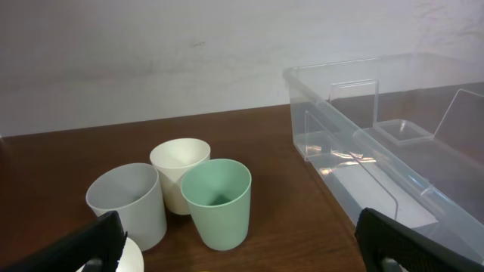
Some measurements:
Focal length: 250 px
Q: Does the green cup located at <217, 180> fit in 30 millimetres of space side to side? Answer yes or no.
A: No.
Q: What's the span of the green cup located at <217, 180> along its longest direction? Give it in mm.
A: The true length of the green cup located at <217, 180>, not its pixel size, is 103 millimetres.
